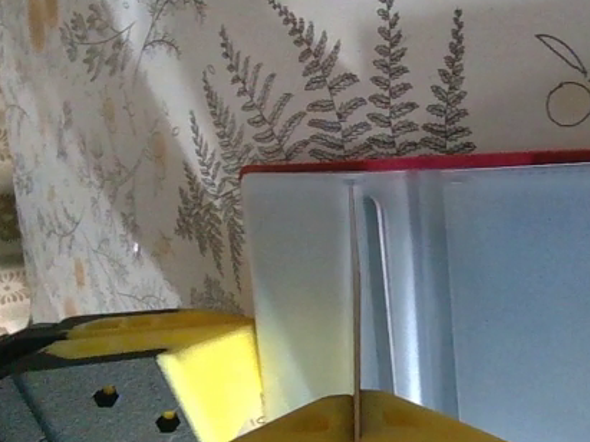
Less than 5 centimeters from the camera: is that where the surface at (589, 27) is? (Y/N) N
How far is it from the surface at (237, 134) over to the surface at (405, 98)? 7.6 centimeters
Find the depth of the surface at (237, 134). 18.6 centimeters
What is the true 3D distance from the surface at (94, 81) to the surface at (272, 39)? 16.6 centimeters
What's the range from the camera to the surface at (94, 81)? 29.6 centimeters
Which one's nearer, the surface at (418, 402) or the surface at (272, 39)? the surface at (418, 402)
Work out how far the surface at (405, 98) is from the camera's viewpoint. 12.4 centimeters
